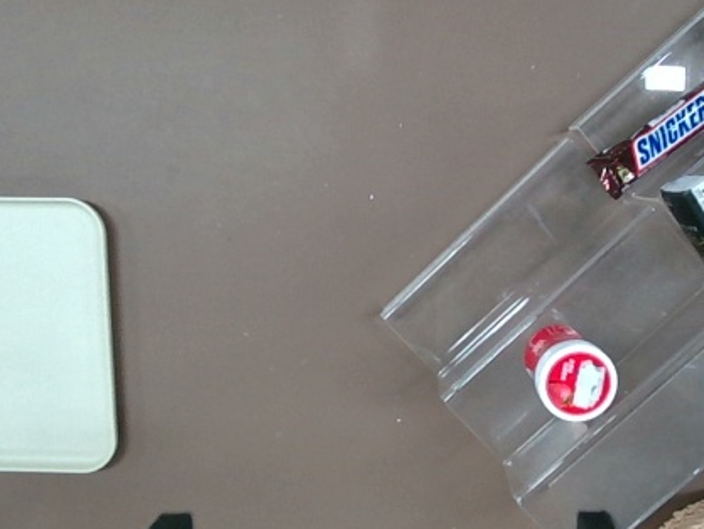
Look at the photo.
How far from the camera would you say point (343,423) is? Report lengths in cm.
Its depth is about 62.8 centimetres.
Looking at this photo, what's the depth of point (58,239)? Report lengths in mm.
Looks like 646 millimetres.
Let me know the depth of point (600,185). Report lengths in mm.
Estimated at 549 millimetres.
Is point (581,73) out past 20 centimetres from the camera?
yes
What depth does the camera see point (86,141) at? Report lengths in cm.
It's 63.5 centimetres away.
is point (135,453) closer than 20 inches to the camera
no
